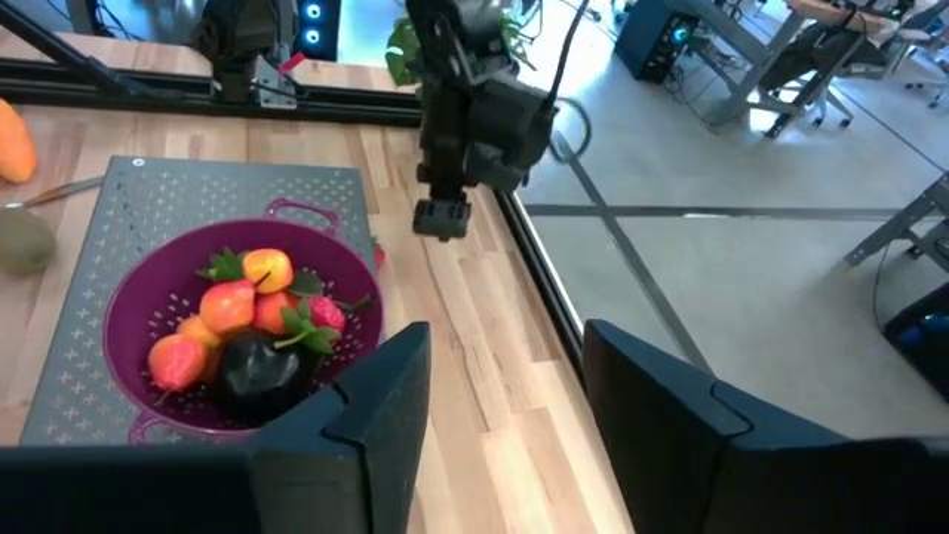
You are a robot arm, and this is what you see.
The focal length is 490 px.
**Question:** If the robot grabbed at the view's centre and missed the orange-red fruit at (x=269, y=269), which way should the next attempt move, right or left?
**Answer:** left

**Question:** In a horizontally flipped copy of this image, which side of the red strawberry at (x=328, y=316) would the purple colander at (x=156, y=297) be on, right or left?
**Answer:** right

**Question:** Which half of a mirrored copy of this photo contains the purple colander at (x=156, y=297), left or right?
**Answer:** right

